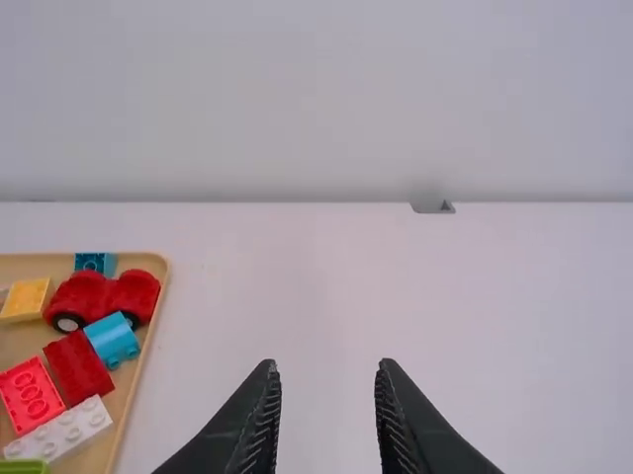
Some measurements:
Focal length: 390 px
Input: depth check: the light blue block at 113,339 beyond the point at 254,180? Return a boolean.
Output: False
